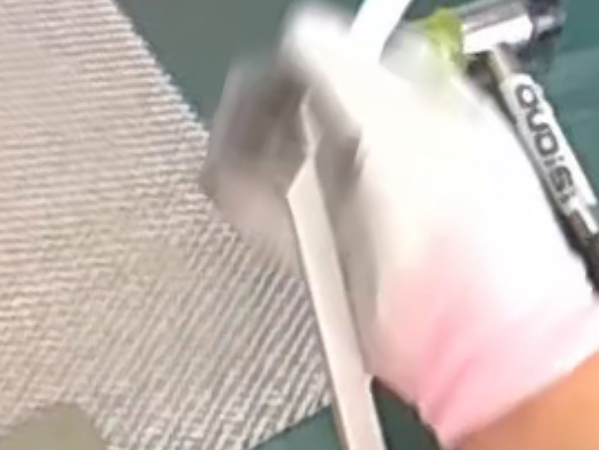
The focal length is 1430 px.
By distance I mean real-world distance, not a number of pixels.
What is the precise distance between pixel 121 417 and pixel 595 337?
0.178 meters

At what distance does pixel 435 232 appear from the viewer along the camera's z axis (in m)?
0.404

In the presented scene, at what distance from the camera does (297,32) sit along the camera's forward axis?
43.5 cm

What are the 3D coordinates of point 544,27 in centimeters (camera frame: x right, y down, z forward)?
(9.5, -7.7, 56.4)

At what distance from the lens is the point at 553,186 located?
0.533 metres

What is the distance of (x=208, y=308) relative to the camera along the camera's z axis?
0.519 meters

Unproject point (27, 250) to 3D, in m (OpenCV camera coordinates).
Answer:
(-0.101, 0.010, 0.528)

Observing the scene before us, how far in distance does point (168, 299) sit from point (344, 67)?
133 mm

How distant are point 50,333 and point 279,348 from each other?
83 mm

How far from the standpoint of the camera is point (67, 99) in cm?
56.1

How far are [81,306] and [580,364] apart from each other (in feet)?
0.657

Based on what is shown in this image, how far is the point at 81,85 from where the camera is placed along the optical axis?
564 millimetres

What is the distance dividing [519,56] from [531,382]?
0.673 feet

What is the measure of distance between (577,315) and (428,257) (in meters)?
0.045

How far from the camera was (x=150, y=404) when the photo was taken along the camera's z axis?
1.645 feet

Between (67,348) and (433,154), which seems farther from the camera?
(67,348)

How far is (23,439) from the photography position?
1.611ft

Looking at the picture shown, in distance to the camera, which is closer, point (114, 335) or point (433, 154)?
point (433, 154)

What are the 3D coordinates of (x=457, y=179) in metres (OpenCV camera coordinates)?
(0.046, -0.013, 0.417)

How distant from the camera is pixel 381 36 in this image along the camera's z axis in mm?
453
